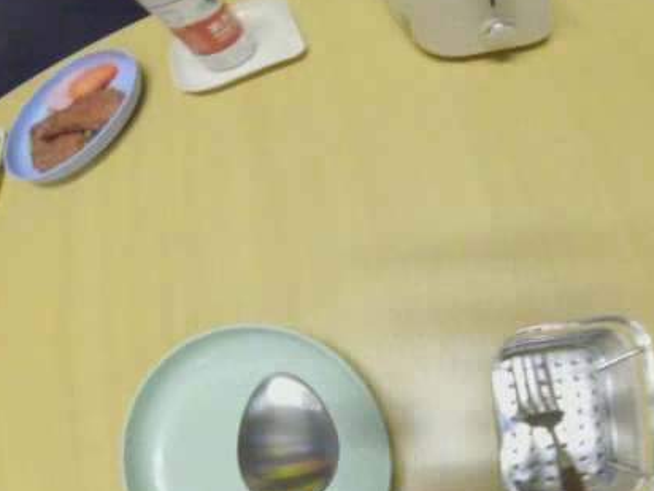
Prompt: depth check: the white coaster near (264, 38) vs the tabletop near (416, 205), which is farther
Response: Farther: the white coaster

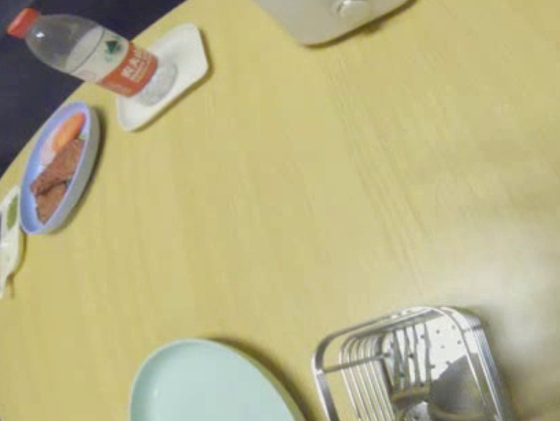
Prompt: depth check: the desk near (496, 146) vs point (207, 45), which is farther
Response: Farther: point (207, 45)

